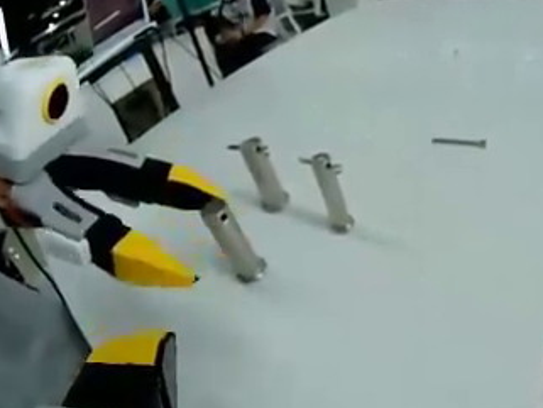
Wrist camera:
The z-distance from the camera to the point at (252, 264) is 10 inches.
A string stretched from the point at (433, 376) to the point at (252, 264) would measure 6 inches.
Seen from the camera, of the point at (151, 107) and the point at (195, 236) the further one is the point at (151, 107).
The camera is separated from the point at (202, 391) by 8 inches.
The camera sees the point at (415, 117) at a depth of 14 inches.
From the camera, the point at (388, 180) is more distant than the point at (433, 376) by 5 inches.
